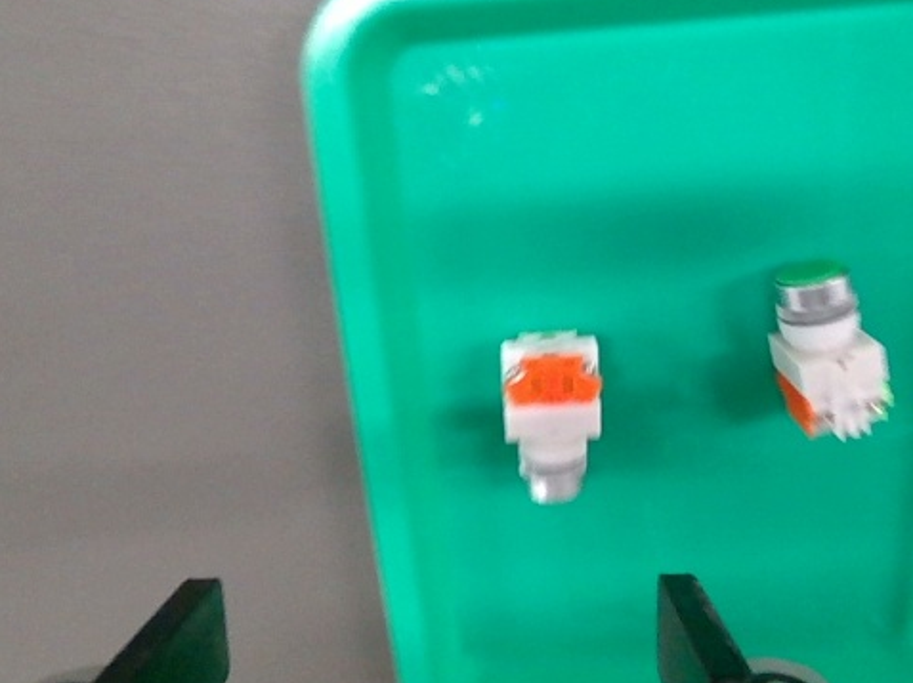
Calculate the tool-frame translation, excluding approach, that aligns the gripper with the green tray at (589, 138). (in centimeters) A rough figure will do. 5 centimetres to the right / 13 centimetres up.
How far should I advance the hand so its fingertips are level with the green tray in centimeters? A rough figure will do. 12 centimetres.
